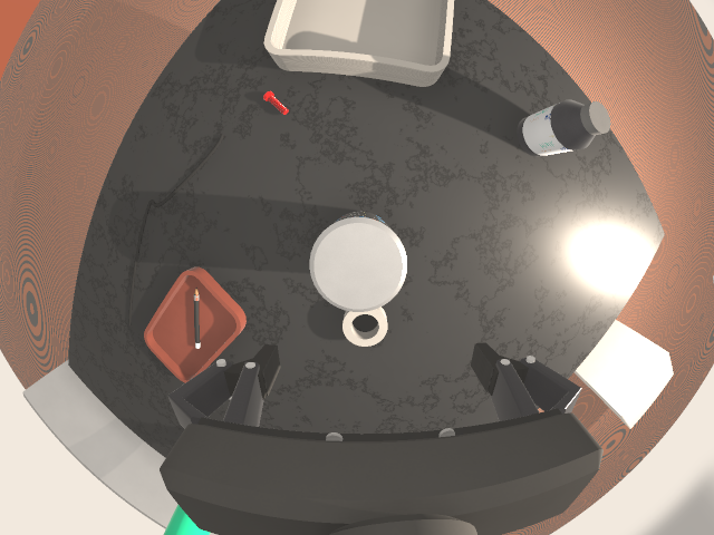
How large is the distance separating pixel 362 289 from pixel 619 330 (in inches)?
60.12

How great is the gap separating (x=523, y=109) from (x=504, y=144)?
0.06 m

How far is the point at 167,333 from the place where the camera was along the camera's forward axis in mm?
351

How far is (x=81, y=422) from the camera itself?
33.5 cm

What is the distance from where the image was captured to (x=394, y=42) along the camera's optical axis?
0.26 meters

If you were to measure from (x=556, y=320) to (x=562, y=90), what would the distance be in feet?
1.05

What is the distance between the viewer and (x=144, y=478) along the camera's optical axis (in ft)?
1.18

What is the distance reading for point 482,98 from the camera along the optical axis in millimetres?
270

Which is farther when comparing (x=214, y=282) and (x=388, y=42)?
(x=214, y=282)

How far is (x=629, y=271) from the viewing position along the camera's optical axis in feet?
1.02

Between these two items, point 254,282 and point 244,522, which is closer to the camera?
point 244,522

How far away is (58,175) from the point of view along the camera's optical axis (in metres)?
1.05

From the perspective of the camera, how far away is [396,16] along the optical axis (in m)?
0.24

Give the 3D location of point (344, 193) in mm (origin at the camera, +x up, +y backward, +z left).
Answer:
(81, -303, 14)

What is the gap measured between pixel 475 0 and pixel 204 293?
1.753 ft

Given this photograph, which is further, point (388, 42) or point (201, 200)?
point (201, 200)

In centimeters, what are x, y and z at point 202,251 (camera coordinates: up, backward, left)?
(2.0, -32.3, 19.5)
